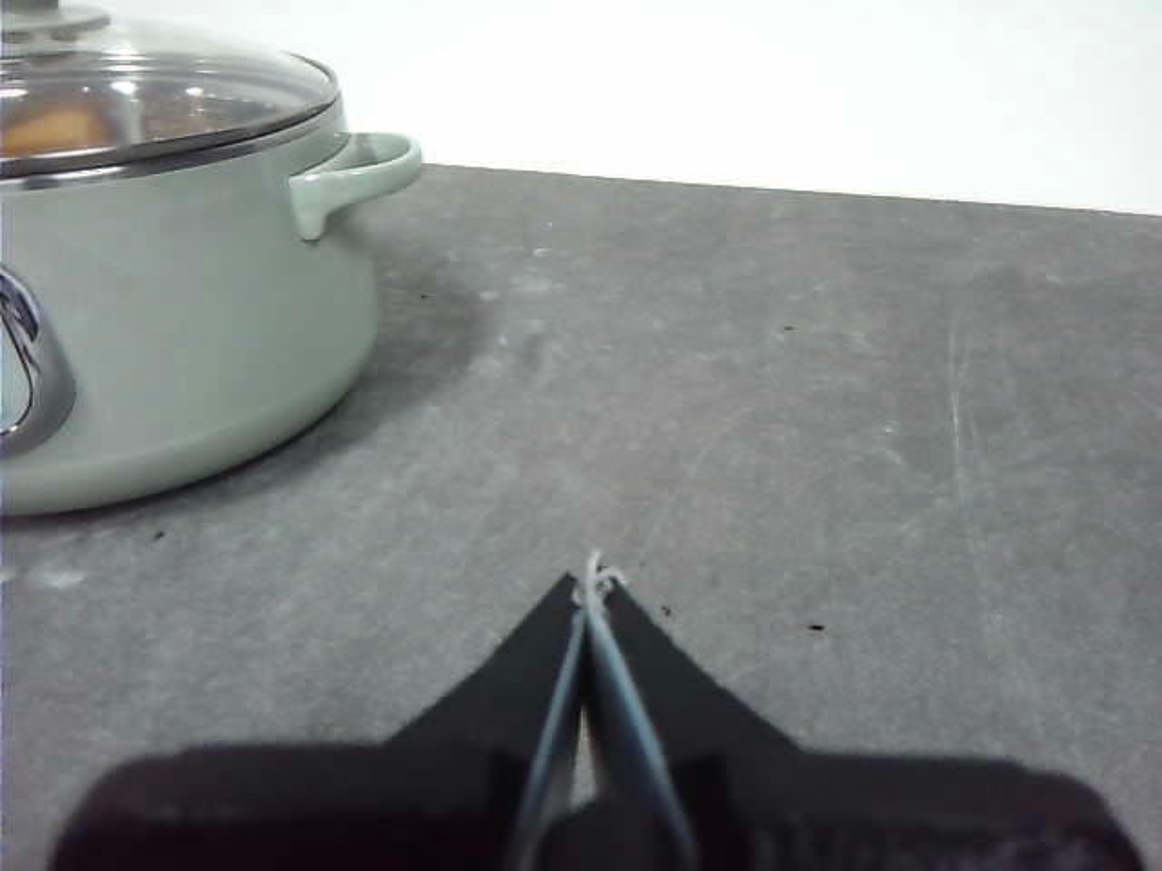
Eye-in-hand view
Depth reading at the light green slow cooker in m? roughly 0.282m
